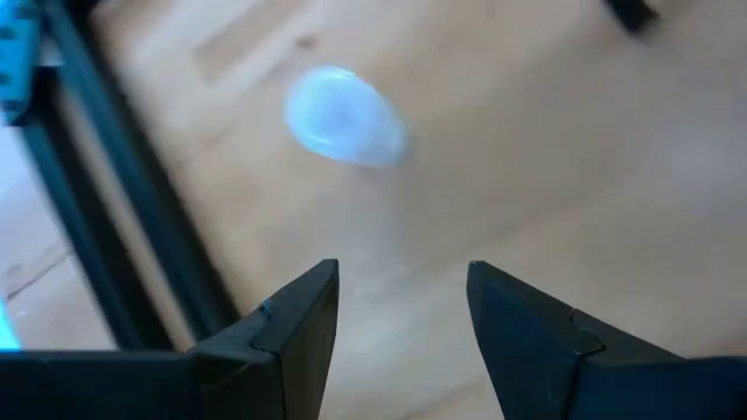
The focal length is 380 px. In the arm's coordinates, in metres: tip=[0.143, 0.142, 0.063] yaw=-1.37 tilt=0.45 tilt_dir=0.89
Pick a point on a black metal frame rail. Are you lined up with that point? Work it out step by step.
Black metal frame rail: at (160, 216)
Spot straight below the gripper: (447, 249)
Gap right in the picture ≈ -0.166 m
Gap up in the picture ≈ 0.017 m
Picture right, in the arm's axes = (cos(yaw), sin(yaw)) = (cos(-1.37), sin(-1.37)) = (0.199, -0.980)
Picture up, in the arm's axes = (-sin(yaw), cos(yaw)) = (0.980, 0.199)
Move = gap right * picture right + gap up * picture up = -0.166 * (0.199, -0.980) + 0.017 * (0.980, 0.199) = (-0.016, 0.166) m
Goal = tip + move = (0.143, 0.142) + (-0.016, 0.166) = (0.127, 0.308) m
Length of the move = sqrt((-0.016)^2 + 0.166^2) = 0.167 m
Lined up (within 0.02 m)? 0.167 >= 0.02, so no
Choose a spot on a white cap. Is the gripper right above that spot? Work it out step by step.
White cap: at (344, 112)
Spot straight below the gripper: (447, 249)
Gap right in the picture ≈ -0.053 m
Gap up in the picture ≈ 0.072 m
Picture right, in the arm's axes = (cos(yaw), sin(yaw)) = (cos(-1.37), sin(-1.37)) = (0.199, -0.980)
Picture up, in the arm's axes = (-sin(yaw), cos(yaw)) = (0.980, 0.199)
Move = gap right * picture right + gap up * picture up = -0.053 * (0.199, -0.980) + 0.072 * (0.980, 0.199) = (0.060, 0.066) m
Goal = tip + move = (0.143, 0.142) + (0.060, 0.066) = (0.203, 0.208) m
Length of the move = sqrt(0.060^2 + 0.066^2) = 0.089 m
Lined up (within 0.02 m)? 0.089 >= 0.02, so no
